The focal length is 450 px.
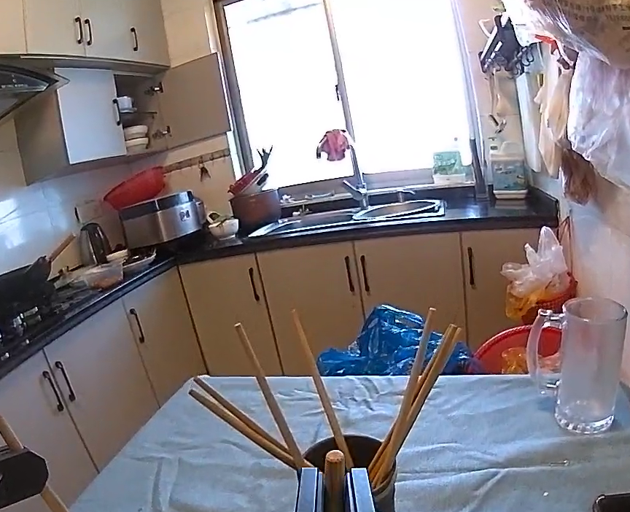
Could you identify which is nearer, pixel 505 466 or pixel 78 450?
pixel 505 466

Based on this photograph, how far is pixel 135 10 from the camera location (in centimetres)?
183.2

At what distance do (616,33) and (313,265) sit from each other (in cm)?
130.3

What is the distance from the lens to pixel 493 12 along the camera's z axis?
1.690 meters

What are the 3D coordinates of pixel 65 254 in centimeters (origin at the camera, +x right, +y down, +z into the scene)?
(-108.7, -5.9, 175.7)

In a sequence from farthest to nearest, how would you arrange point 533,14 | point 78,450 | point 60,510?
point 78,450 → point 533,14 → point 60,510

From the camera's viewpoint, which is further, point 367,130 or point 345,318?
point 367,130

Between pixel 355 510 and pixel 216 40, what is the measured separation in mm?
2395

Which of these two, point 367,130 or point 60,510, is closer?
point 60,510

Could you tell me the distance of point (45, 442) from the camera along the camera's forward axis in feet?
3.297

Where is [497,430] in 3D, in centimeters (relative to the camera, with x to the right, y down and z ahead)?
(22.5, 20.4, 48.4)

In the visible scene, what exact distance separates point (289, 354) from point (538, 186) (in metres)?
1.197

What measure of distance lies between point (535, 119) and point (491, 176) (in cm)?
40.4

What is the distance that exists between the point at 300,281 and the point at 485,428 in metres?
1.193

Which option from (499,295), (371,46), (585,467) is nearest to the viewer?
(585,467)

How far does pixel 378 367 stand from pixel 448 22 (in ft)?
5.591

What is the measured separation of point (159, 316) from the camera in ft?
5.322

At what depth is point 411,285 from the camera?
153.4 cm

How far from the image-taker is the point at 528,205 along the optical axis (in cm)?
154.4

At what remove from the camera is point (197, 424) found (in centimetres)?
61.0

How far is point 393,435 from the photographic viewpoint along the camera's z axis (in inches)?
12.68

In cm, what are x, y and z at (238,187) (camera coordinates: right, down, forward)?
(-33.5, -31.2, 197.4)

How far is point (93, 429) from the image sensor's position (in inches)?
46.96
